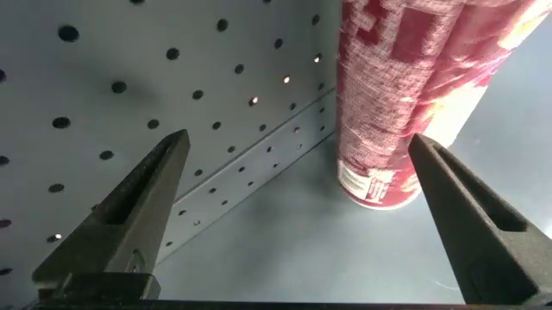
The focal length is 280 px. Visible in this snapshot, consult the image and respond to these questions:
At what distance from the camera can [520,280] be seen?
0.068 metres

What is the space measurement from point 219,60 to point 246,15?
0.023 meters

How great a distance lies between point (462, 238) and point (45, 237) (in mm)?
179

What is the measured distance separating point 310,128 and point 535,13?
5.66 inches

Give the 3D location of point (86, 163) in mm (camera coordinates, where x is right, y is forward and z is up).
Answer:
(-84, 124, -2)

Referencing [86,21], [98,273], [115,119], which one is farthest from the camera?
[115,119]

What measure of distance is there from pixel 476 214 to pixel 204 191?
152 millimetres

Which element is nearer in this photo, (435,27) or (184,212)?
(435,27)

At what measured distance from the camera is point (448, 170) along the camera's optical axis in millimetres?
99

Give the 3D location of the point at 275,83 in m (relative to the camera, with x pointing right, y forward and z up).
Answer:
(0.000, 0.164, 0.044)

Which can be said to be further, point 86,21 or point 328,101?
point 328,101

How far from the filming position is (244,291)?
7.62 inches

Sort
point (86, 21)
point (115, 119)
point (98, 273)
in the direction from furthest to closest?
point (115, 119) > point (86, 21) > point (98, 273)

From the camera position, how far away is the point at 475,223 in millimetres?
84

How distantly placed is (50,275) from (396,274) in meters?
0.185

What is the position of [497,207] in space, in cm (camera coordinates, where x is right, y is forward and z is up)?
(6.9, 8.7, -1.5)

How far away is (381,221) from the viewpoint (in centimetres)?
20.4

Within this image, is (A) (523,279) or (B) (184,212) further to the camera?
(B) (184,212)

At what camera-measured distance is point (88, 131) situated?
116 millimetres

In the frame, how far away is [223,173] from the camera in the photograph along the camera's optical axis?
190mm

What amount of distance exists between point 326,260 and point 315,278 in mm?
14

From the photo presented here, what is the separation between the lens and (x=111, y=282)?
64mm

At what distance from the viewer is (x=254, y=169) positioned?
21.0 centimetres
